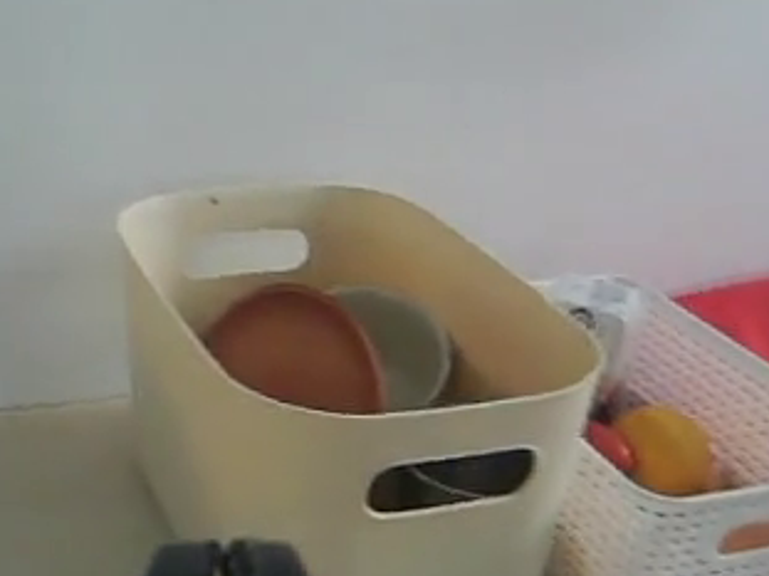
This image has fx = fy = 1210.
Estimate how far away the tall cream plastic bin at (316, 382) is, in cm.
55.4
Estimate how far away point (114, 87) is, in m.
0.662
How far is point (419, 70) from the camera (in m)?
0.710
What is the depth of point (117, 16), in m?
0.644
